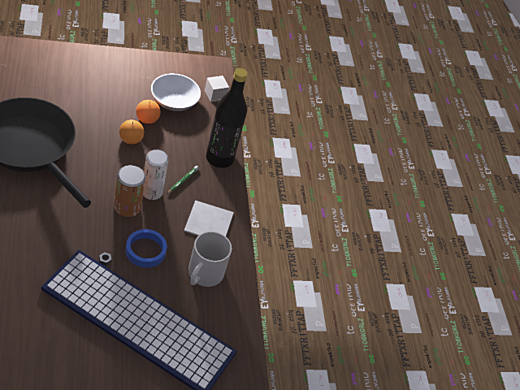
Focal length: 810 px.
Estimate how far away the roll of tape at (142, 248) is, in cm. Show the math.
True size ≈ 9.2 cm
Endpoints: (126, 248), (166, 248)
Size in the image = 166 - 126 = 40 px
Depth = focal length · true size / size in the image = 810 · 9.2 / 40 = 186.3 cm
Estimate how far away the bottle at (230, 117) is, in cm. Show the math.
True size ≈ 7.3 cm
Endpoints: (215, 114), (244, 121)
Size in the image = √((244 - 215)² + (121 - 114)²) = 30 px
Depth = focal length · true size / size in the image = 810 · 7.3 / 30 = 197.1 cm
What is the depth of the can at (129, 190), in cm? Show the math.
True size ≈ 6.4 cm
Endpoints: (115, 189), (143, 192)
Size in the image = √((143 - 115)² + (192 - 189)²) = 28 px
Depth = focal length · true size / size in the image = 810 · 6.4 / 28 = 185.1 cm
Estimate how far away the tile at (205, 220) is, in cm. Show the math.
True size ≈ 10.0 cm
Endpoints: (189, 215), (227, 228)
Size in the image = √((227 - 189)² + (228 - 215)²) = 40 px
Depth = focal length · true size / size in the image = 810 · 10.0 / 40 = 202.5 cm
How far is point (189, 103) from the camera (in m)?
2.249
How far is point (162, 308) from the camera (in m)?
1.801
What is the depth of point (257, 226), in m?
3.143
